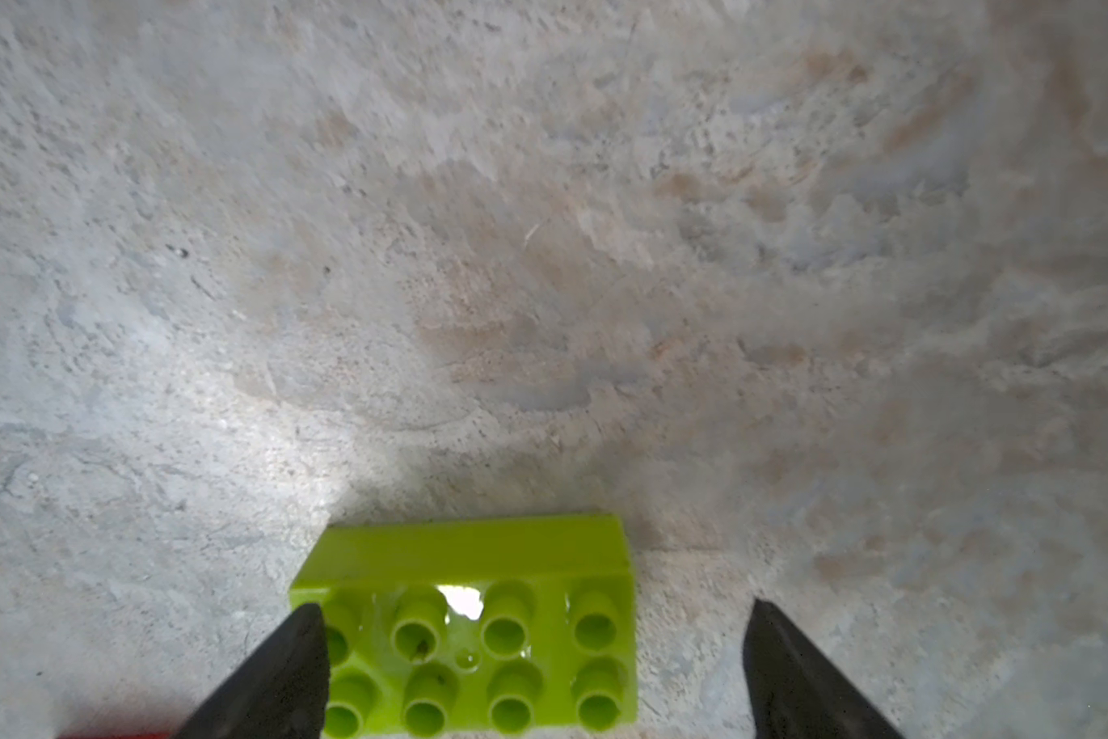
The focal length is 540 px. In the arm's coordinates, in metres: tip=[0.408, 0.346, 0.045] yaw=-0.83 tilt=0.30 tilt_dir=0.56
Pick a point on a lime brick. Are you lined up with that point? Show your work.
Lime brick: pixel (473, 641)
Where the gripper would land: (530, 598)
Error right in the picture ≈ -0.010 m
Error up in the picture ≈ -0.008 m
Picture right, in the arm's axes = (cos(yaw), sin(yaw)) = (cos(-0.83), sin(-0.83)) = (0.675, -0.738)
Picture up, in the arm's axes = (-sin(yaw), cos(yaw)) = (0.738, 0.675)
Move = error right · picture right + error up · picture up = -0.010 · (0.675, -0.738) + (-0.008) · (0.738, 0.675) = (-0.013, 0.002) m
Goal = tip + move = (0.408, 0.346) + (-0.013, 0.002) = (0.395, 0.348) m
Length of the move = √((-0.013)² + 0.002²) = 0.013 m
Lined up (within 0.02 m)? 0.013 < 0.02, so yes
